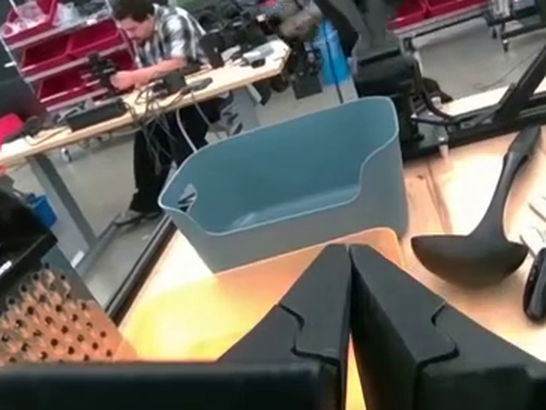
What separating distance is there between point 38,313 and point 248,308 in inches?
7.44

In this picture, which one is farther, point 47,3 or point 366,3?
point 47,3

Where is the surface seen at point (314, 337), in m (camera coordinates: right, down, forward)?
(0.006, 0.018, 0.065)

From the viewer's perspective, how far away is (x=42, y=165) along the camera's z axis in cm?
284.6

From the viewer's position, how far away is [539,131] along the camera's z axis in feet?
1.97

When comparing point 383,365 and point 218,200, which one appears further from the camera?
point 218,200

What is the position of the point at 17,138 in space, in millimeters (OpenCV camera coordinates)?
(-1314, -343, 2573)

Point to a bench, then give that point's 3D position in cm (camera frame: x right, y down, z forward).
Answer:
(215, 81), at (-25.1, -54.4, 214.6)

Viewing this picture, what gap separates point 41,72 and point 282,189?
14.601 ft

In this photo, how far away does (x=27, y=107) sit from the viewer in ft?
9.48

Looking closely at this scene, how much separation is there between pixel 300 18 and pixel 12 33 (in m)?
4.82

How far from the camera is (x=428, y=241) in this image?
418 millimetres

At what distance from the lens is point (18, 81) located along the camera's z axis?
9.533ft

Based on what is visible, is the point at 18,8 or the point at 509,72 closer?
the point at 509,72

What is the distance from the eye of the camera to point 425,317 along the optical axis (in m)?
0.07

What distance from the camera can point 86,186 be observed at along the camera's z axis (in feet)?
11.85

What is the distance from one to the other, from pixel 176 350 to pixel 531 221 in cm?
38.1

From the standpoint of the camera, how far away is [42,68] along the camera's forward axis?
4.46 metres
